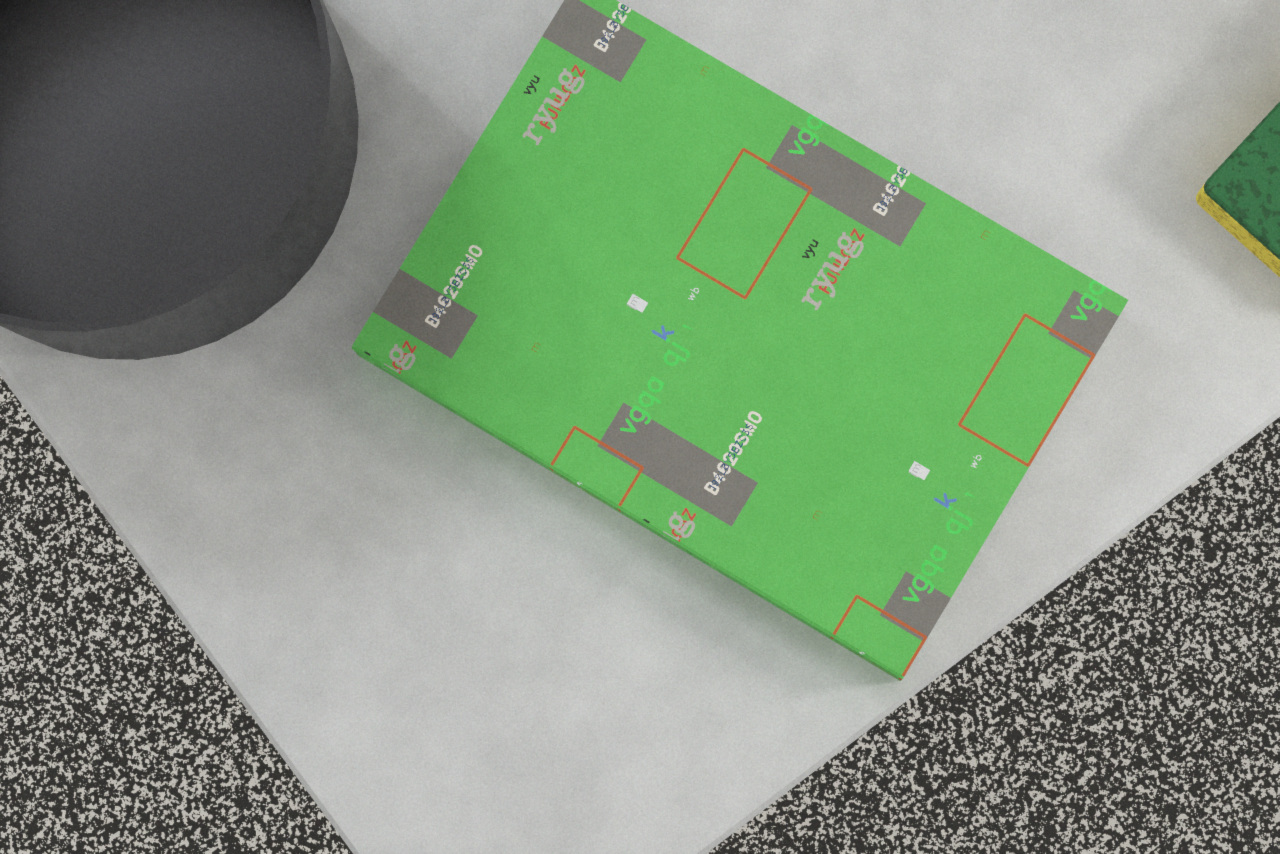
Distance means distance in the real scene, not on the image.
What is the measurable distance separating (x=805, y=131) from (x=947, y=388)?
102mm

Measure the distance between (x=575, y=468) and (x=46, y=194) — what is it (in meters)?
0.216

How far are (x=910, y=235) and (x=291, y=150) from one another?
0.729 ft

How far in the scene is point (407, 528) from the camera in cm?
118.1

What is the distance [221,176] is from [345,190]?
0.046 meters

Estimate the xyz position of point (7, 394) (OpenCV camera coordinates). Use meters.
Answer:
(-0.366, -0.019, 1.943)

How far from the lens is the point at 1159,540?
1908 mm

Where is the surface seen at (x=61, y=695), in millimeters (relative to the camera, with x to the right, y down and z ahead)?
(-332, 154, 1924)

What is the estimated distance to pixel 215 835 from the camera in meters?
1.912

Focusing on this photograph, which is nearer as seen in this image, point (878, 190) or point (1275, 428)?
point (878, 190)

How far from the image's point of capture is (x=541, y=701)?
117.3 cm

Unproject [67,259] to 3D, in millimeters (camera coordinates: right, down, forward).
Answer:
(-204, -60, 1192)

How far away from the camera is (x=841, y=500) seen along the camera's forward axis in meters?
1.152

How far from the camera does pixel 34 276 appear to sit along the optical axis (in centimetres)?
119.2

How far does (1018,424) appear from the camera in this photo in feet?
3.781

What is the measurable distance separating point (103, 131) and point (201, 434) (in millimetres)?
114

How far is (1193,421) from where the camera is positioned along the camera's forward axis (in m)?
1.174

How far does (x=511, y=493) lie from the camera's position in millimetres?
1181

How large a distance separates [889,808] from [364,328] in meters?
0.810
